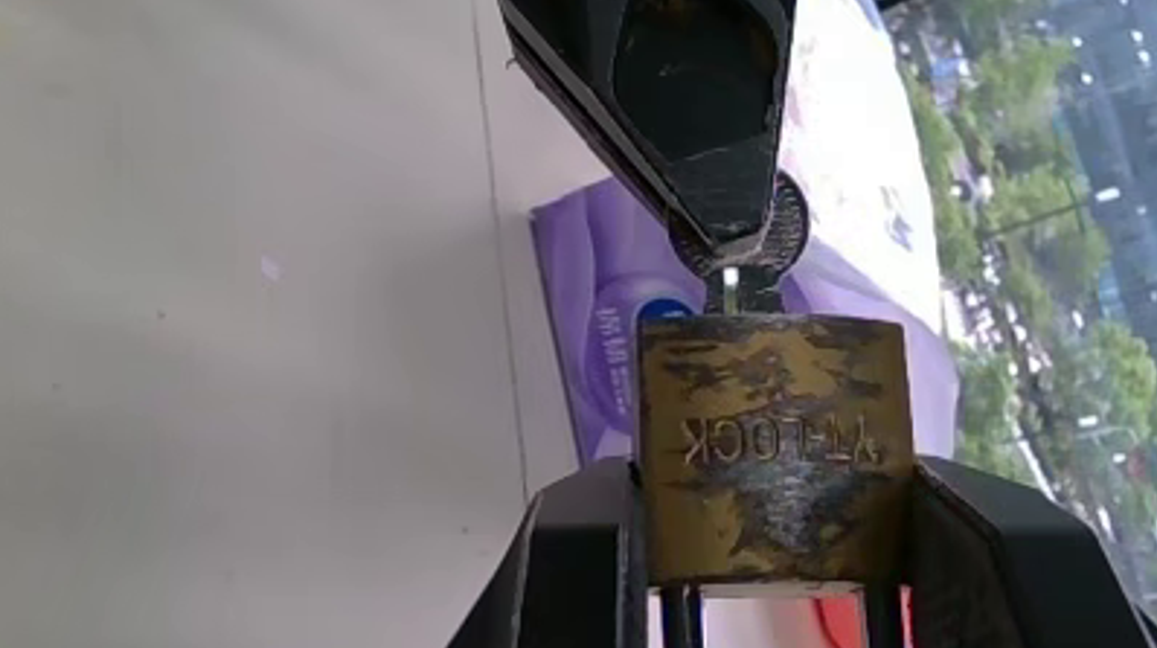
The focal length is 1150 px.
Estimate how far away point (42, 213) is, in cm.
19.8
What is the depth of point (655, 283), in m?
0.33
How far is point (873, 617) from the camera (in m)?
0.10
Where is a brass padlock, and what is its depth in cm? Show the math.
Location: (777, 460)
Edges: (777, 315), (777, 588)
Size in the image = 588 − 315 = 273 px
Physical size ≈ 2.5 cm
Depth = focal length × physical size / size in the image = 1150 × 2.5 / 273 = 10.5 cm
